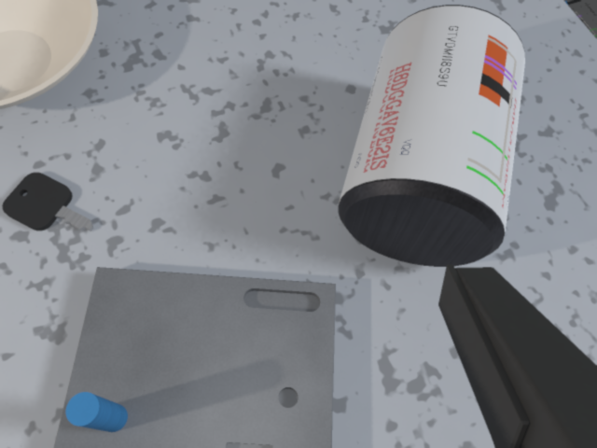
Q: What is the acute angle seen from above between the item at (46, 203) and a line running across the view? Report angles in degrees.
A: 27
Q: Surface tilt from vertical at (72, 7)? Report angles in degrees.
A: 48
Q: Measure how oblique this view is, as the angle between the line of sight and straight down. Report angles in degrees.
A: 25
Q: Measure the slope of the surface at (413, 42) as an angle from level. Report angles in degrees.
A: 39
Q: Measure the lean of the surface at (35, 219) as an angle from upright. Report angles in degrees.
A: 90
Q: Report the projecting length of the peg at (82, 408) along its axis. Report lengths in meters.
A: 0.04
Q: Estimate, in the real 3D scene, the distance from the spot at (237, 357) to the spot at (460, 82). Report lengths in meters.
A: 0.16
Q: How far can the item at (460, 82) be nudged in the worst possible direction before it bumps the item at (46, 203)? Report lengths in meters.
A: 0.13
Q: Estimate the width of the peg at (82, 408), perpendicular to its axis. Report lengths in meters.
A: 0.01
